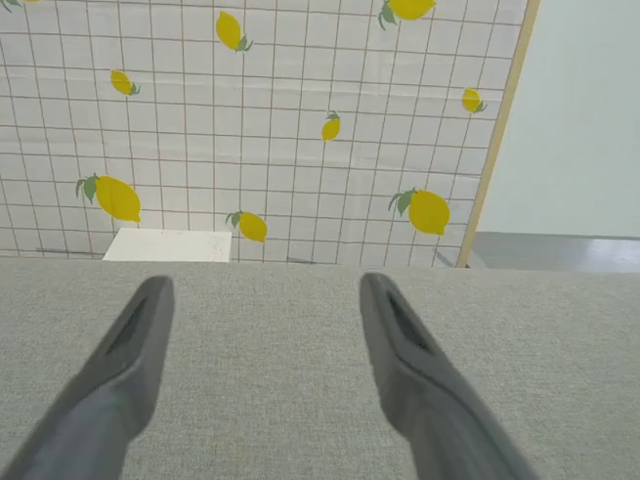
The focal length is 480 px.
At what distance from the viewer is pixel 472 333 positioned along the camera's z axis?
0.35 metres

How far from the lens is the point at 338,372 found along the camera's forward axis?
0.970 feet

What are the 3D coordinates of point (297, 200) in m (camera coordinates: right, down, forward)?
(-0.047, -0.076, 0.938)

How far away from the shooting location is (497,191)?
118.2 cm

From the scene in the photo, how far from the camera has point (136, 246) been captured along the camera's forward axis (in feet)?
2.86

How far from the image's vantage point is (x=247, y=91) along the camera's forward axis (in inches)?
32.73

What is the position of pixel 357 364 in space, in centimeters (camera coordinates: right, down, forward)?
(2.2, 7.7, 30.5)

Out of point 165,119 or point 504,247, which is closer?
point 165,119

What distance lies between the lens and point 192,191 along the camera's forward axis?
901 mm

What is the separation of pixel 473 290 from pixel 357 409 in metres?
0.19

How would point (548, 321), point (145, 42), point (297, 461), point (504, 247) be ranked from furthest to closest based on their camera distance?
point (504, 247), point (145, 42), point (548, 321), point (297, 461)

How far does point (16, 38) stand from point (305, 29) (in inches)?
18.78

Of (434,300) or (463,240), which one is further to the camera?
(463,240)

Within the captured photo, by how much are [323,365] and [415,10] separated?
0.69m

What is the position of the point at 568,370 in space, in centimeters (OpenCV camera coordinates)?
(15.6, 8.4, 32.8)

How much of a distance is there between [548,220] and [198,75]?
0.89m

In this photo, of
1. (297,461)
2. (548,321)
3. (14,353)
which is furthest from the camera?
(548,321)

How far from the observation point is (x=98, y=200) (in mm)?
887

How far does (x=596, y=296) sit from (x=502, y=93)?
55.2 centimetres

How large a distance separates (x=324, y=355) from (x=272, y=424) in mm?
69

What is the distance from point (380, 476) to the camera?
0.23 metres

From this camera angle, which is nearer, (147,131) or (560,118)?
(147,131)

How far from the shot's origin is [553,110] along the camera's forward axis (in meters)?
1.11
